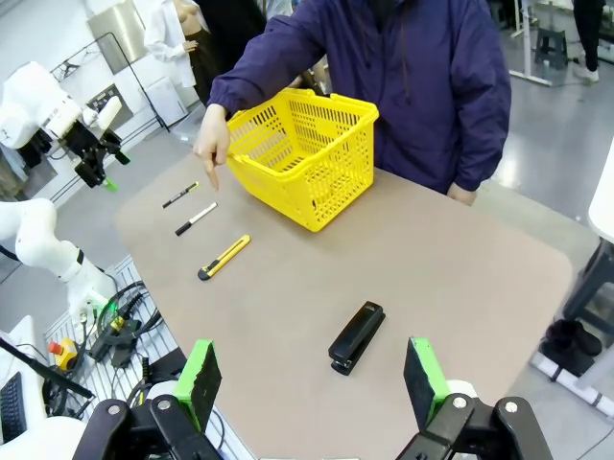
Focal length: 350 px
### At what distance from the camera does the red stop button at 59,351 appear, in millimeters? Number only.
812

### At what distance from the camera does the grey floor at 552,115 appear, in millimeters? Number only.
2135

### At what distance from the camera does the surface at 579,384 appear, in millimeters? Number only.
951

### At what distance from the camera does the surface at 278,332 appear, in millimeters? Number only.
596

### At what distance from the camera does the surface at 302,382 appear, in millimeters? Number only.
519

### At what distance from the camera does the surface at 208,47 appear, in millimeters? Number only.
2071

